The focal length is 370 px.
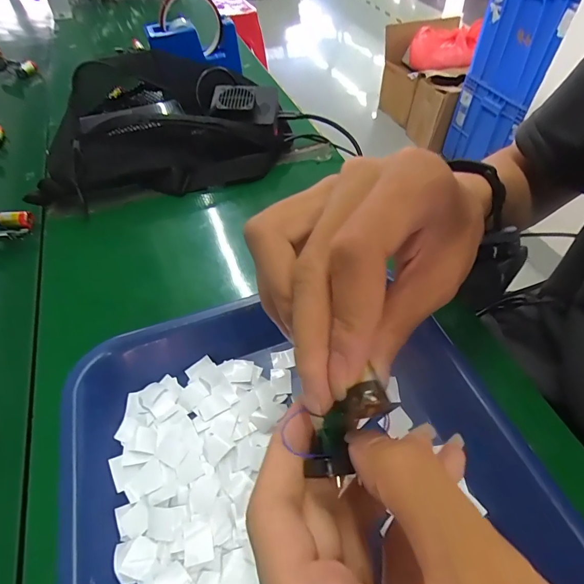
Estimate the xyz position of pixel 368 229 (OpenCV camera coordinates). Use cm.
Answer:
(2.4, -2.0, 11.9)

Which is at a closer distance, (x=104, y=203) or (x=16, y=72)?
(x=104, y=203)

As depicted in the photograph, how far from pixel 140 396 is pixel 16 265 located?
23.7cm

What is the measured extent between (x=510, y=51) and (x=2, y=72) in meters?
1.540

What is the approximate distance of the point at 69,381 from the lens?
0.245m

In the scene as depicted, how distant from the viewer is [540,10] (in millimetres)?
1185

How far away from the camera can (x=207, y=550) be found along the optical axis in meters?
0.198

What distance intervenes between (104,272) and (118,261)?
0.018 m

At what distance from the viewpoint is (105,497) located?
0.696 feet

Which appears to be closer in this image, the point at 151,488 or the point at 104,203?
the point at 151,488

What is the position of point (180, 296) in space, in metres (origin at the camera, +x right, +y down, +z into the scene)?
(-0.100, 0.004, 0.337)

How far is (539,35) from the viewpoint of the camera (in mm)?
1222

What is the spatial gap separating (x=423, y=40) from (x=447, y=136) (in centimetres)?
57.8

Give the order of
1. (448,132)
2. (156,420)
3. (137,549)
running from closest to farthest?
(137,549) → (156,420) → (448,132)

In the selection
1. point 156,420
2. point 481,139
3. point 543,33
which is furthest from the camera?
point 481,139

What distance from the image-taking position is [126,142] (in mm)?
414

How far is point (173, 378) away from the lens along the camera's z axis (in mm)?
276

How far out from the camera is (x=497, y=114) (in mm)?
1473

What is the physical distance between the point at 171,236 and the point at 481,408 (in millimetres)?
312

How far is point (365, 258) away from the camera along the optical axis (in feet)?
0.381

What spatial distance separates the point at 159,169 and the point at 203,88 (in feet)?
0.403

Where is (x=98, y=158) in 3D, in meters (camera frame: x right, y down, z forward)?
(-0.207, -0.143, 0.402)
